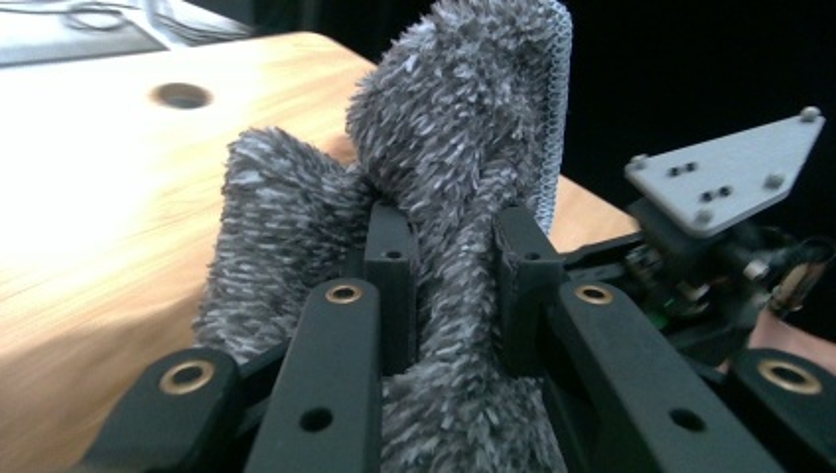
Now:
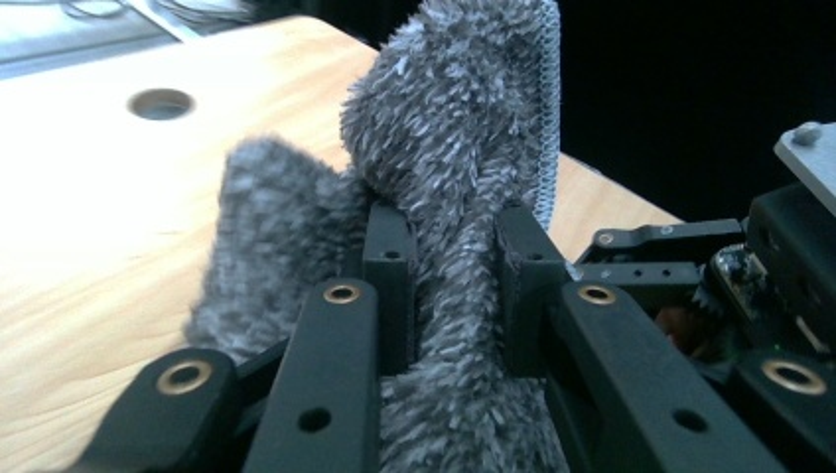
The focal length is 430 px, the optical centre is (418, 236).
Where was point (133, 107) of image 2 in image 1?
[154, 96]
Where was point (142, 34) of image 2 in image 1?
[141, 48]
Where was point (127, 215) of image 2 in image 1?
[150, 186]
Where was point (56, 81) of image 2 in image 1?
[85, 71]
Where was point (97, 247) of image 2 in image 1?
[125, 209]
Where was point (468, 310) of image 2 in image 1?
moved
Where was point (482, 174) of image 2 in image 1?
moved
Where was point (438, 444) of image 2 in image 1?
moved
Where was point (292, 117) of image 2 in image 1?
[298, 115]
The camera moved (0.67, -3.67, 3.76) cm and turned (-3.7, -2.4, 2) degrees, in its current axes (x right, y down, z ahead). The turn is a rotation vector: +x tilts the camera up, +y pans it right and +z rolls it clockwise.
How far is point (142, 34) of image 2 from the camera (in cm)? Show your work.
Same point in image 1: (141, 48)
Lens distortion: small
Without the rotation = (141, 48) rotated by (3.7, 2.4, -2) degrees = (151, 29)
Parallax in x = 151 - 142 = 9 px, too small to triangulate
Depth by eye ≈ 157.1 cm
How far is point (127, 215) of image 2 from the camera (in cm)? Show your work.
Same point in image 1: (150, 186)
Lens distortion: small
Without the rotation = (150, 186) rotated by (3.7, 2.4, -2) degrees = (170, 168)
Parallax in y = 168 - 215 = -47 px
Pixels from centre = 168 - 236 = -68 px
Depth = (focal length × move down - pixels from centre × move ahead) / parallax = (430 × (-3.67) - (-68) × 3.76) / (-47) = (-1578.1 - (-255.68)) / (-47) = -1322.42 / (-47) = 28.1 cm
